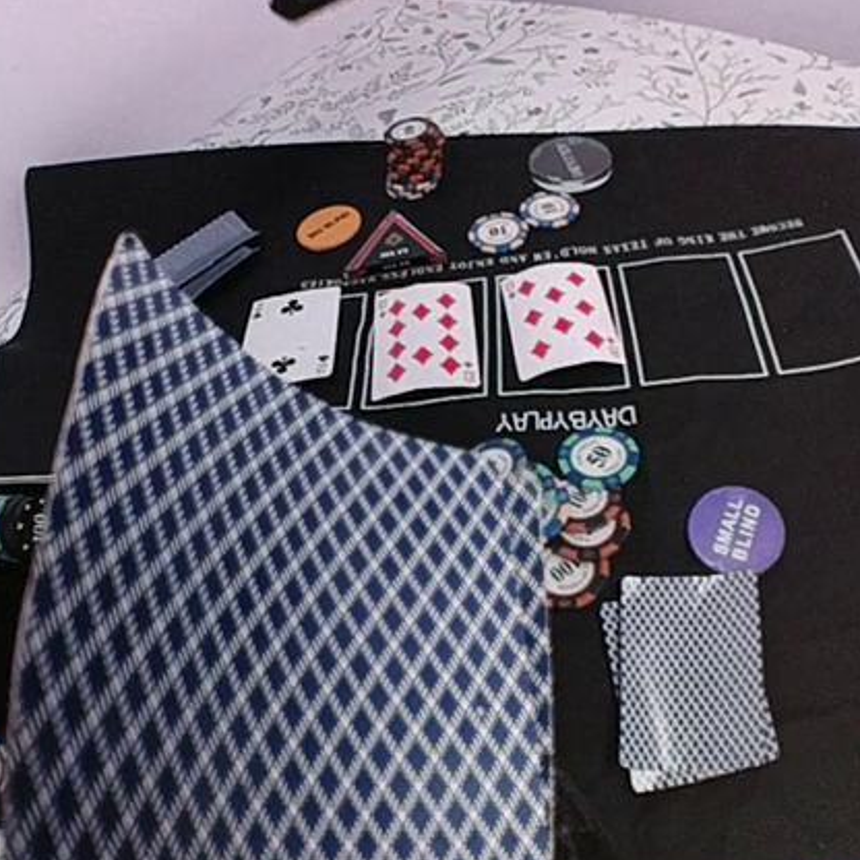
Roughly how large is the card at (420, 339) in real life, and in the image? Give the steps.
Physical size ≈ 6.1 cm
Edge pixels: (372, 344), (475, 335)
Size in the image = √((475 - 372)² + (344 - 335)²) = 103 px
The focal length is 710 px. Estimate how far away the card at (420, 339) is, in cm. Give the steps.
Distance from the camera = focal length · physical size / size in the image = 710 · 6.1 / 103 = 42.0 cm
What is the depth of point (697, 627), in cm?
27.5
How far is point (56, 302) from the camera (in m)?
0.536
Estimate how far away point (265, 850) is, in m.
0.055
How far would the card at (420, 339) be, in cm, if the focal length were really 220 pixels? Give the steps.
Distance from the camera = focal length · physical size / size in the image = 220 · 6.1 / 103 = 13.0 cm
